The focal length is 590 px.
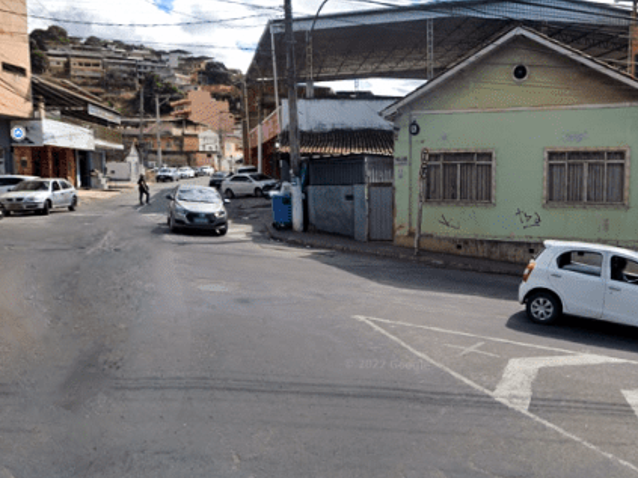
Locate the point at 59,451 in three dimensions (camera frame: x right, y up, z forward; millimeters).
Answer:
(-2036, -1669, 4847)

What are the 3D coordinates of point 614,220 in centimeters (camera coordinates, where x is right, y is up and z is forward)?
(797, 51, 1565)

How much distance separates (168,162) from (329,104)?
50.9 metres

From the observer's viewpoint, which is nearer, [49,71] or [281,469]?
[281,469]

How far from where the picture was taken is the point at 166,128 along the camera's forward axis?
76.1 metres

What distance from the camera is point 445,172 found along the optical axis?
1739 cm

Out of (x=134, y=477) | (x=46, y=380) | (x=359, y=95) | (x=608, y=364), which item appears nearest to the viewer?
(x=134, y=477)

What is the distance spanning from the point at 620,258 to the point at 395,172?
9.46m

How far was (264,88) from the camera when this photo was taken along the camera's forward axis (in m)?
43.6

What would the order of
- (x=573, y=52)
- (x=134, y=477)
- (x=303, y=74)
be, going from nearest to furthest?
(x=134, y=477) < (x=573, y=52) < (x=303, y=74)

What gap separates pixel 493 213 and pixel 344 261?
460cm

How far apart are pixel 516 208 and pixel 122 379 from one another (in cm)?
1295

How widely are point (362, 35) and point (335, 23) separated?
229cm

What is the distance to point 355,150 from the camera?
27.7m

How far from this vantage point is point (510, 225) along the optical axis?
16.7 m

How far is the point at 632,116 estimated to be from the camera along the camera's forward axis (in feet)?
49.9

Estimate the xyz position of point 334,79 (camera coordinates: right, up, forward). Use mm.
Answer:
(1121, 11060, 40515)

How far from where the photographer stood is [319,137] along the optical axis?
29.3 m

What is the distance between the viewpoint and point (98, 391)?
6111 mm

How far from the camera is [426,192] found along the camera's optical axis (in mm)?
17748

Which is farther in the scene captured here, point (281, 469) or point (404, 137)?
point (404, 137)

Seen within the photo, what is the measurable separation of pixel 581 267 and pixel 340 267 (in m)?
6.59

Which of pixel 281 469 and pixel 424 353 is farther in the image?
pixel 424 353
